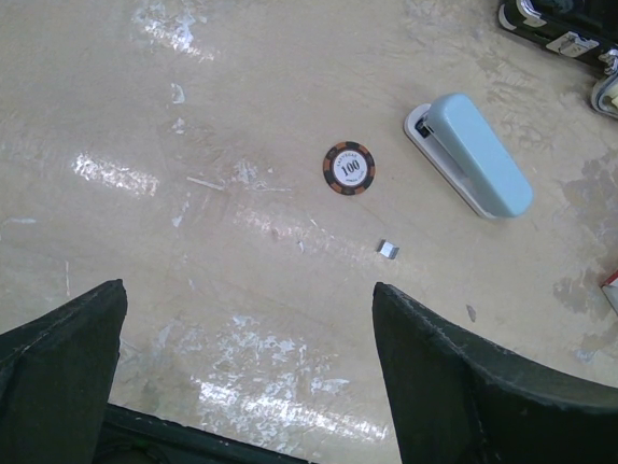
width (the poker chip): 4.0 cm
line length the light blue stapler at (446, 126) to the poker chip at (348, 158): 7.1 cm
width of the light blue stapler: 4.6 cm
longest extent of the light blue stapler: 10.3 cm
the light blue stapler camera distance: 31.0 cm
